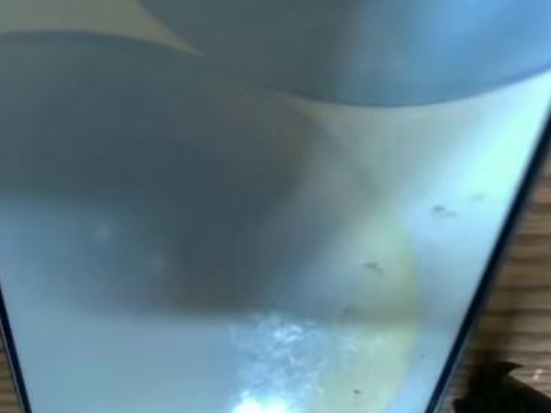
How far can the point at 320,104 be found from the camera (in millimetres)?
66

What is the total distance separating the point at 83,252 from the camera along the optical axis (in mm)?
74

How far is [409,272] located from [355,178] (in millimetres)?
20

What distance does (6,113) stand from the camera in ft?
0.205

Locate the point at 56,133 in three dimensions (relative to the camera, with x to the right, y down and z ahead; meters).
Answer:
(-0.030, -0.010, 0.064)

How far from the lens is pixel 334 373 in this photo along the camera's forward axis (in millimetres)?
90

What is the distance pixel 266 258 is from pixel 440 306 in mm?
31

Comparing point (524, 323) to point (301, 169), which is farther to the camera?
point (524, 323)

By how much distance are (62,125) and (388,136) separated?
4.4cm

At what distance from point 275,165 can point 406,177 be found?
19mm

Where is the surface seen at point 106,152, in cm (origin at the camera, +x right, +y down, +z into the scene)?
(-2.4, -0.8, 6.6)

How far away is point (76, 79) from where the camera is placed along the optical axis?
2.41 inches

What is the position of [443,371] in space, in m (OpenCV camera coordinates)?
(0.030, 0.030, 0.094)

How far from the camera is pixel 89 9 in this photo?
0.058 metres

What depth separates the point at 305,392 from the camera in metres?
0.092

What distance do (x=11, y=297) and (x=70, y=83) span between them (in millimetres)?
39

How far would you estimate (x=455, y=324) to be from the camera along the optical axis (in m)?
0.088

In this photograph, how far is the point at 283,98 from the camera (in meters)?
0.065

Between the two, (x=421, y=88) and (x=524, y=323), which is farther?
(x=524, y=323)

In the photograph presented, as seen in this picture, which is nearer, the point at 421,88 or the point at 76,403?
the point at 421,88
